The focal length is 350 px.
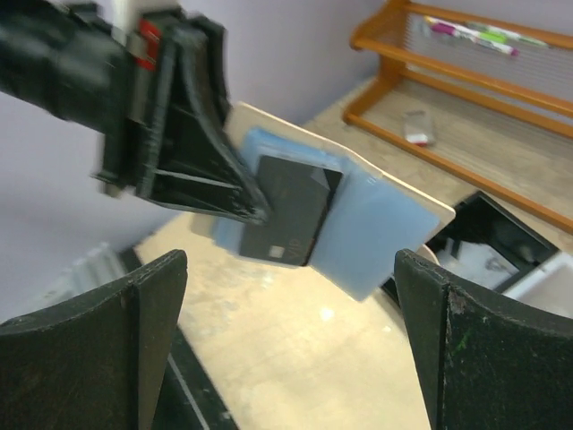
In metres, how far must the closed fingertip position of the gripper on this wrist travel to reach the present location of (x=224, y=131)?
0.094

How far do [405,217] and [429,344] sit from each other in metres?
0.118

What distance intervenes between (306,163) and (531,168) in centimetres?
51.1

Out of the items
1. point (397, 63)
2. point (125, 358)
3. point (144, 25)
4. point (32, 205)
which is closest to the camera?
point (125, 358)

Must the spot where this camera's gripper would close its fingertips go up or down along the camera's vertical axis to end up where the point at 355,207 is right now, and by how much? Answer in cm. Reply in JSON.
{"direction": "up", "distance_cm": 2.4}

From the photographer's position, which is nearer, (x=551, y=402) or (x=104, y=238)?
(x=551, y=402)

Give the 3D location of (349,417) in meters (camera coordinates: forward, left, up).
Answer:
(0.419, -0.069, -0.237)

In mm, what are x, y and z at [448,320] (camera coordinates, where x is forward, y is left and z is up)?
(98, -44, -28)

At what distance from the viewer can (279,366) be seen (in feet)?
1.548

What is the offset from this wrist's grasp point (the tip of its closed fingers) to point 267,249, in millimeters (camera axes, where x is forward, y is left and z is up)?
(103, 17, -5)

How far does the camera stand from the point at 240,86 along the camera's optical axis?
634 mm

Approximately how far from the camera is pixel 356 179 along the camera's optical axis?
21.8 cm

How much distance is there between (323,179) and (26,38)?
17.0 cm

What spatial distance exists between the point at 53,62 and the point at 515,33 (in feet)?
1.907

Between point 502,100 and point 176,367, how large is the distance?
0.706 m

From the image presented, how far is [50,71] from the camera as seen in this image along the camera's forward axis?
173mm

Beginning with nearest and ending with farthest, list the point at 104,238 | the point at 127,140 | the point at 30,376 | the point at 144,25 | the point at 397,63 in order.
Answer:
1. the point at 30,376
2. the point at 144,25
3. the point at 127,140
4. the point at 104,238
5. the point at 397,63

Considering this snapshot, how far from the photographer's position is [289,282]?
53.9 cm

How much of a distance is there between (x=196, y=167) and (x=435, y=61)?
17.93 inches

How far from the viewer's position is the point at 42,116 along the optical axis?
1.560ft

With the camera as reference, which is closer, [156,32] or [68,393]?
[68,393]

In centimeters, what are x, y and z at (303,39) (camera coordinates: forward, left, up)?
(65.9, -2.0, 33.9)

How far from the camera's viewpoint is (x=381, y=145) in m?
0.658

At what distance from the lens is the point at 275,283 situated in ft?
1.785

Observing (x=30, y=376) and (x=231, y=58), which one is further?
(x=231, y=58)

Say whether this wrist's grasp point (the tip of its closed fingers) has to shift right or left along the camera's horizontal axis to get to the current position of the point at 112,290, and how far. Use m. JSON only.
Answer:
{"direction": "left", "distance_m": 0.050}

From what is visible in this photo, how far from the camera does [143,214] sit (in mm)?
667
